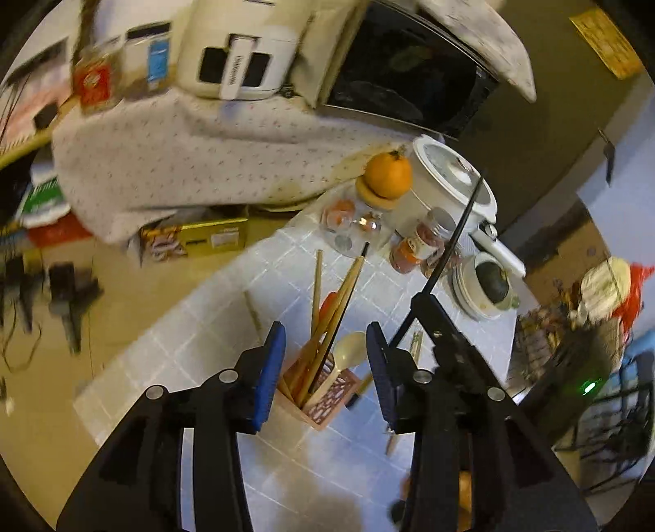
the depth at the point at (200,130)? 399mm.
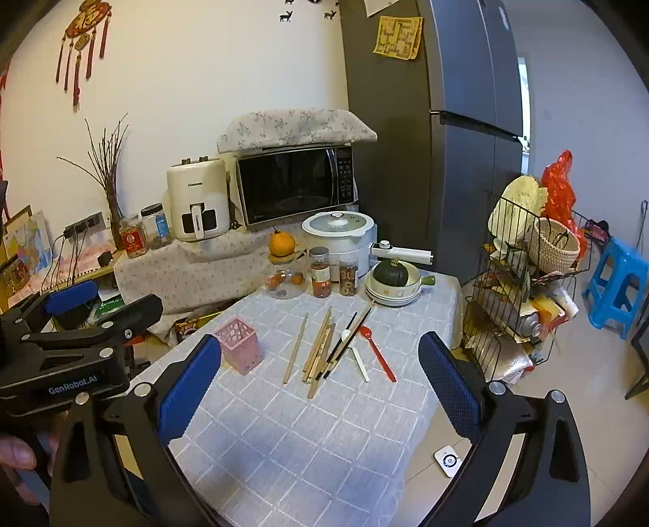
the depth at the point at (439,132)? 694mm.
